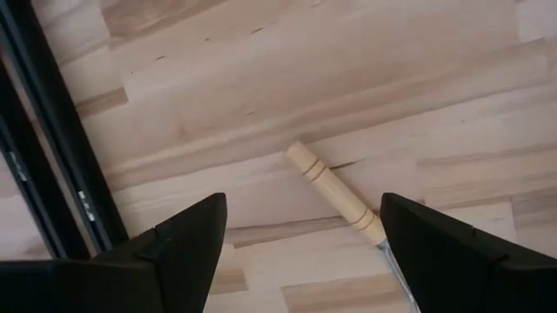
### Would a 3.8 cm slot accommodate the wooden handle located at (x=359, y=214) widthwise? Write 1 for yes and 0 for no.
1

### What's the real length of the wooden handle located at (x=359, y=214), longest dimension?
9.1 cm

